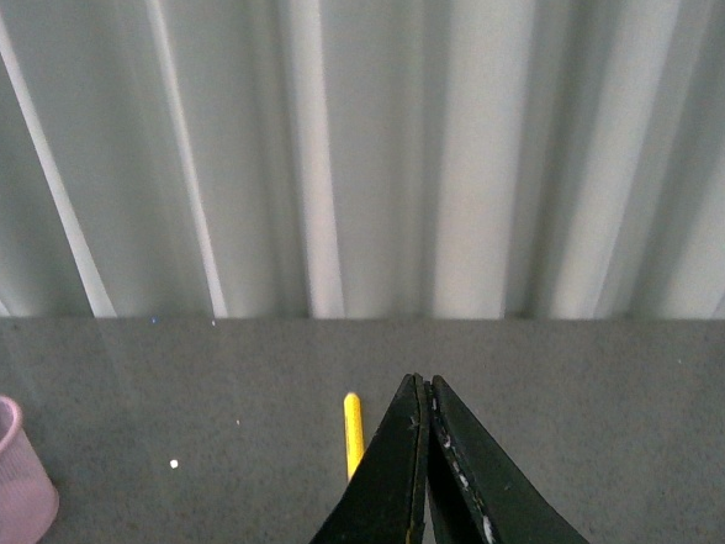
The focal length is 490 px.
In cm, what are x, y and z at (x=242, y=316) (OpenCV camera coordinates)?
(-16.0, 5.9, 65.8)

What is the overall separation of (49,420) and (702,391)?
0.671 meters

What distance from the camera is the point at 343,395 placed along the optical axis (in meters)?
0.511

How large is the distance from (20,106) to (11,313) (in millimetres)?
276

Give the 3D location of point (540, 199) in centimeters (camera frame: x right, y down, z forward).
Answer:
(21.8, -8.9, 59.6)

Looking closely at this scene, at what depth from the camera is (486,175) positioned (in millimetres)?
534

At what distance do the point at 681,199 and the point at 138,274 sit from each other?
685 mm

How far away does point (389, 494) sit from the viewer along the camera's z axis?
0.066 meters

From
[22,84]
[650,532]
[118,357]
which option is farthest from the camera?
[118,357]

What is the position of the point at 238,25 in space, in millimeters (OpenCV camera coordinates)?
(-127, -253, 507)

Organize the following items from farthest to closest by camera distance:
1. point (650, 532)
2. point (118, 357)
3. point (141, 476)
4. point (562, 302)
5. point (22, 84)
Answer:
1. point (562, 302)
2. point (118, 357)
3. point (22, 84)
4. point (141, 476)
5. point (650, 532)

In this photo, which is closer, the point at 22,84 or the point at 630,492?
the point at 630,492

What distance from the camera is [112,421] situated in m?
0.488

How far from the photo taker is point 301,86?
50.3 centimetres

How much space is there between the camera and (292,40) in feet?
1.610

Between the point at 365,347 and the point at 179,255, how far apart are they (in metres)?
0.277

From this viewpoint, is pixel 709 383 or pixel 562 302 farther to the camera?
pixel 562 302

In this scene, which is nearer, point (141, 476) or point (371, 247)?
point (141, 476)

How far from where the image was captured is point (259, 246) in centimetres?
62.8

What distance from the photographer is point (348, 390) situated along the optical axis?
519mm

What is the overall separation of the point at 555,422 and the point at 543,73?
0.355 metres

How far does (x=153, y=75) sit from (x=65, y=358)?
1.117ft

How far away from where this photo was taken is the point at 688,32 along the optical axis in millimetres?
476
